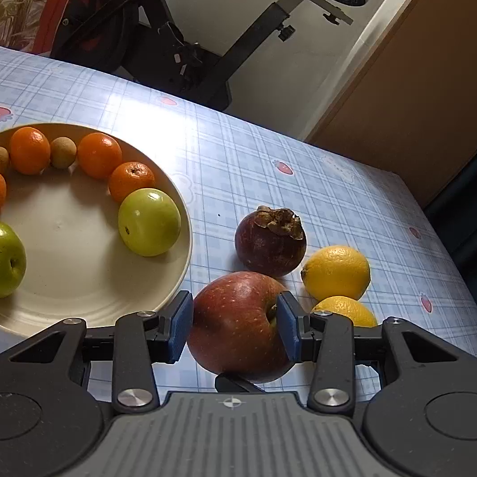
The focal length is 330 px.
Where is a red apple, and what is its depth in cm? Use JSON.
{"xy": [233, 333], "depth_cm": 13.5}
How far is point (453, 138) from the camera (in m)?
0.580
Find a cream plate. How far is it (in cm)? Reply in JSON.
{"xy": [82, 271], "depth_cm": 20.9}
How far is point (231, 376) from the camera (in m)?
0.139
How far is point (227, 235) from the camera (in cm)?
30.5
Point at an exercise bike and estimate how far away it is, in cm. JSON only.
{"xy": [102, 35], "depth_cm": 94.3}
